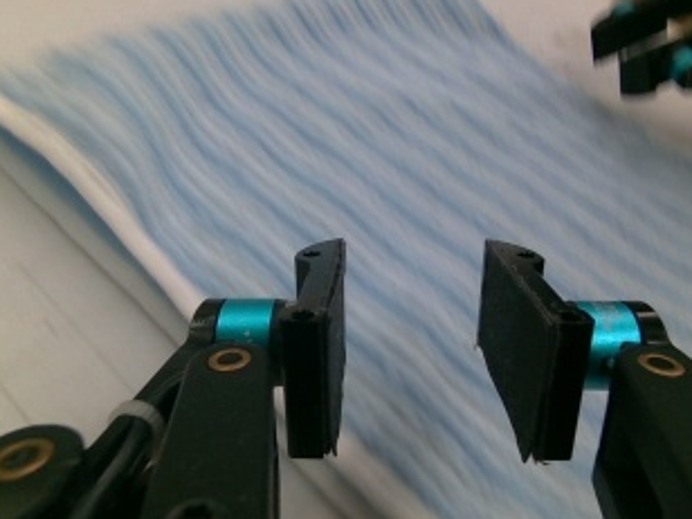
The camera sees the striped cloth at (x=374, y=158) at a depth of 0.207 metres.
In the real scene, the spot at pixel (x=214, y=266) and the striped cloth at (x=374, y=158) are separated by 0.087 metres, point to point.
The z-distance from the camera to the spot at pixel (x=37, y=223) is 0.147 metres.
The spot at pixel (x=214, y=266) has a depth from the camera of 0.154 metres.
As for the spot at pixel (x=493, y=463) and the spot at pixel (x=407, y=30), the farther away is the spot at pixel (x=407, y=30).
